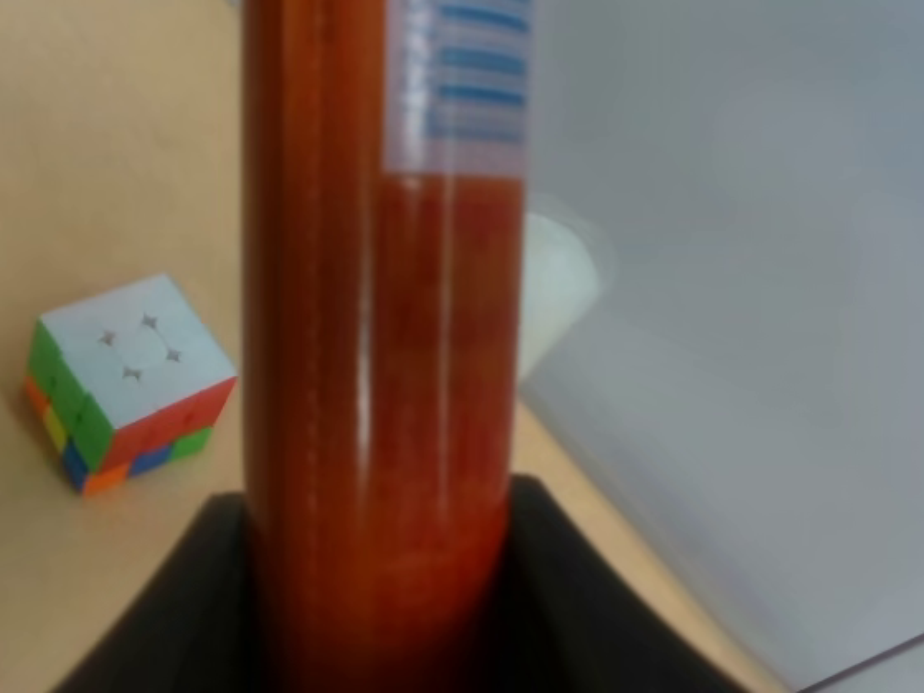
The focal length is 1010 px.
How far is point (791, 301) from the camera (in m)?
0.436
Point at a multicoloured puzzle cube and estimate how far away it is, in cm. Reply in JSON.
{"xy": [127, 383], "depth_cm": 37.7}
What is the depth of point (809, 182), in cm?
41.2
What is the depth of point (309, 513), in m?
0.094
